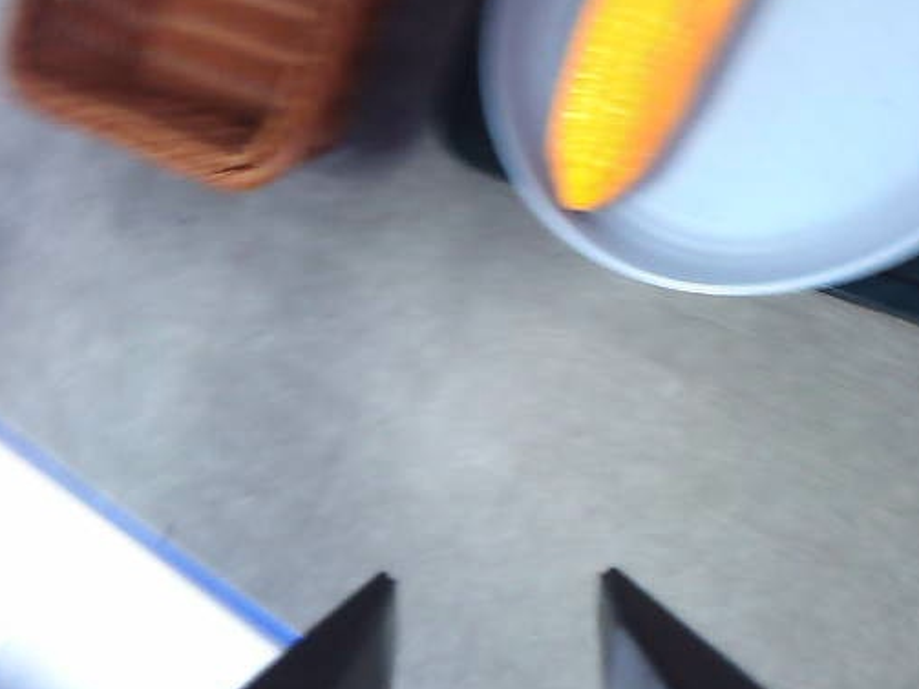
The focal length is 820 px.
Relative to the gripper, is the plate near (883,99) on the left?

No.

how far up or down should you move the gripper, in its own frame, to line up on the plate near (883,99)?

Up 6.5cm.

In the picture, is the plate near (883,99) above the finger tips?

Yes.

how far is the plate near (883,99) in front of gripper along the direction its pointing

19.6cm.

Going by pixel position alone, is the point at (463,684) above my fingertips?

No.

